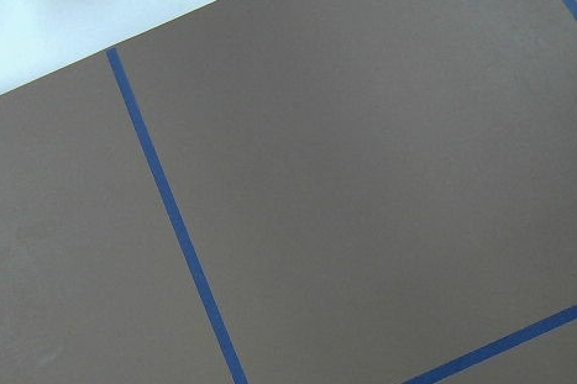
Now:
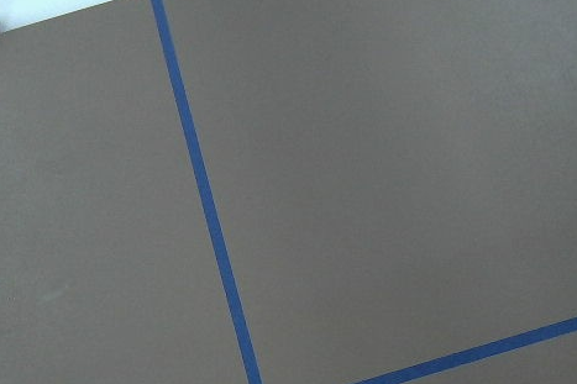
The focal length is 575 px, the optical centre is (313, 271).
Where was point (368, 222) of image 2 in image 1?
[345, 246]
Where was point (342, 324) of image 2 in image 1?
[333, 349]
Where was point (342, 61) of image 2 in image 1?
[300, 92]
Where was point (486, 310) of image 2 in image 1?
[470, 317]
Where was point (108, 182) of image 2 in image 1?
[88, 240]
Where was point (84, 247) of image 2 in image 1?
[73, 307]
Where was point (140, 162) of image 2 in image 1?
[117, 217]
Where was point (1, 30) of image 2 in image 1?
out of view
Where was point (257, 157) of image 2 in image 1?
[230, 197]
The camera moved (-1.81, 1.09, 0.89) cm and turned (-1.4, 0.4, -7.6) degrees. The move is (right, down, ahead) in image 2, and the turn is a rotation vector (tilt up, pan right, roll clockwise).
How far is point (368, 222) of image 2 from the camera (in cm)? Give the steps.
Same point in image 1: (345, 246)
Lens distortion: small
With the camera's turn undone = (345, 246) rotated by (1.4, -0.4, 7.6) degrees = (345, 236)
Shift in x = 345 - 368 = -23 px
Pixels from centre = 345 - 313 = 32 px
Depth = (focal length * move right - pixels from centre * move ahead) / shift = (575 * (-1.81) - 32 * 0.89) / (-23) = (-1040.75 - 28.48) / (-23) = -1069.23 / (-23) = 46.5 cm
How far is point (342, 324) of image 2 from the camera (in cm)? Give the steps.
Same point in image 1: (333, 349)
Lens distortion: small
With the camera's turn undone = (333, 349) rotated by (1.4, -0.4, 7.6) degrees = (319, 336)
Shift in x = 319 - 342 = -23 px
Pixels from centre = 319 - 313 = 6 px
Depth = (focal length * move right - pixels from centre * move ahead) / shift = (575 * (-1.81) - 6 * 0.89) / (-23) = (-1040.75 - 5.34) / (-23) = -1046.09 / (-23) = 45.5 cm
